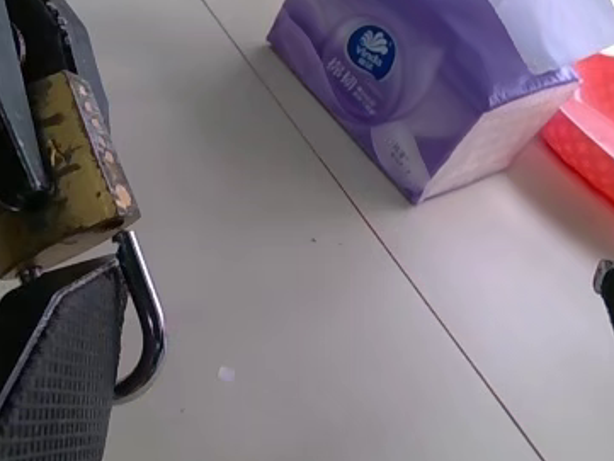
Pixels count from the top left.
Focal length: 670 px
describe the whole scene The view looks down on an off-white surface with a thin dark reddish line running diagonally across it. A purple Vinda tissue pack sits at the top right beside a red plastic item that's cut off by the frame. On the left, a scuffed brass padlock with a shiny shackle is by the black gripper parts, and a bit of black shows at the right edge.
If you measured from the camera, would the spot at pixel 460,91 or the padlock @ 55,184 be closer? the padlock @ 55,184
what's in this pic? A worn brass padlock at the black gripper on the left, with a purple tissue pack and part of a red plastic item on a pale surface.
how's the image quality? Fairly bright, slightly soft
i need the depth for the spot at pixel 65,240 10.5 cm
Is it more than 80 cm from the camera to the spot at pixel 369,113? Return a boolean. false
